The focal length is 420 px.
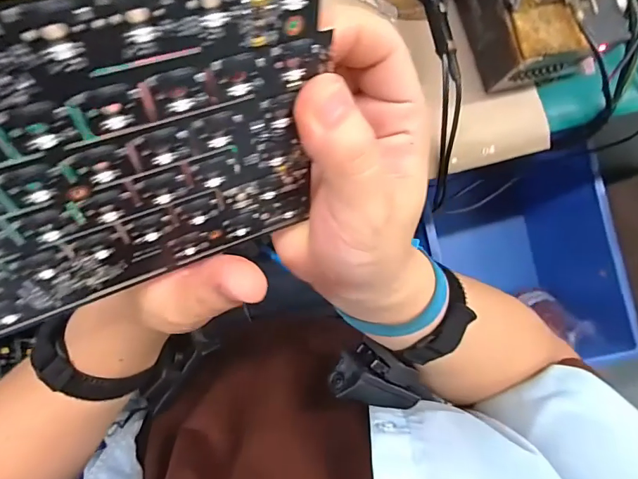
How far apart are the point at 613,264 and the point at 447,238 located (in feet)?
1.625

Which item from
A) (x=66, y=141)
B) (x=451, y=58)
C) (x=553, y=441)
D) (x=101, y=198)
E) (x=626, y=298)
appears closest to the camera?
(x=66, y=141)

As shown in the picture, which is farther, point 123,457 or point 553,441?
point 123,457

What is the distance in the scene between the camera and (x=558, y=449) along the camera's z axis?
25.6 centimetres

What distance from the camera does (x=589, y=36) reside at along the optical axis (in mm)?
350

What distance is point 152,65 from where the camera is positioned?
4.44 inches

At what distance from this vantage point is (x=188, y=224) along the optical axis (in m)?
0.172

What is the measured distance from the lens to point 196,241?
184 mm

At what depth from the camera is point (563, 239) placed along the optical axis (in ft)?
3.446

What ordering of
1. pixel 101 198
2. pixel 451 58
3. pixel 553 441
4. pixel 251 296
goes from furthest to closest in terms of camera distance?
pixel 451 58 > pixel 553 441 > pixel 251 296 > pixel 101 198

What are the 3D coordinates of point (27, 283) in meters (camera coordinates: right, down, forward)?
(-0.106, 0.015, 0.155)

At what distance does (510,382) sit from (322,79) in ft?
0.908

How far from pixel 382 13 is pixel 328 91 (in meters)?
0.337

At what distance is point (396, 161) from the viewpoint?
182mm

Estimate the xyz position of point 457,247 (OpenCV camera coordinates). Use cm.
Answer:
(44.1, 2.3, 134.1)

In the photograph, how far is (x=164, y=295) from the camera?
7.65 inches

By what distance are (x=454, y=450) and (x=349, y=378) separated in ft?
0.242

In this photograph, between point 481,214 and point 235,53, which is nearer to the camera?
point 235,53

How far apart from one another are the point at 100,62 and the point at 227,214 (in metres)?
0.083

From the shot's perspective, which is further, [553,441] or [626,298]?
[626,298]

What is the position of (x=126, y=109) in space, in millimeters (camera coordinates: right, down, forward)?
(-55, -38, 120)

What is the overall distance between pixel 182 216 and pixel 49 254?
0.152 feet

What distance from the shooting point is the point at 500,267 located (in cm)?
125.1
